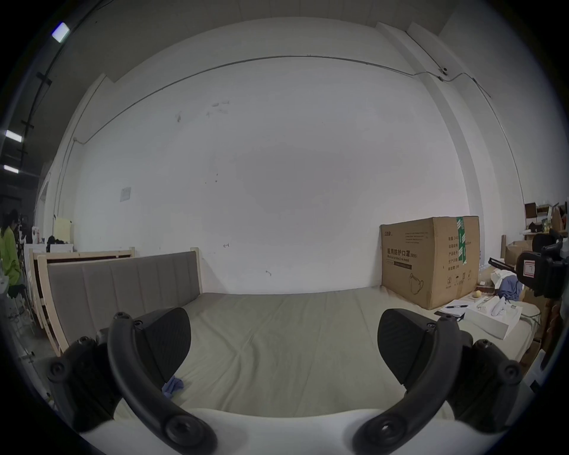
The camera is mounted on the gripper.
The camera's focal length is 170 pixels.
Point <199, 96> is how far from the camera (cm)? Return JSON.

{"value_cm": 141}

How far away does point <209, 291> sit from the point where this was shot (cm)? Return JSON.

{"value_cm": 127}

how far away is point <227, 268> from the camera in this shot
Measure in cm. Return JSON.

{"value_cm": 128}

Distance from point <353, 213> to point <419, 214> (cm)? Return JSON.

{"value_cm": 70}

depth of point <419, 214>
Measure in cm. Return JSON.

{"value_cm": 124}

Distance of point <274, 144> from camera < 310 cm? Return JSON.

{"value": true}

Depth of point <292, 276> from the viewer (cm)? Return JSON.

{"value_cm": 125}

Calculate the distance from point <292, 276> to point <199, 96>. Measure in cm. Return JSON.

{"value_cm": 220}

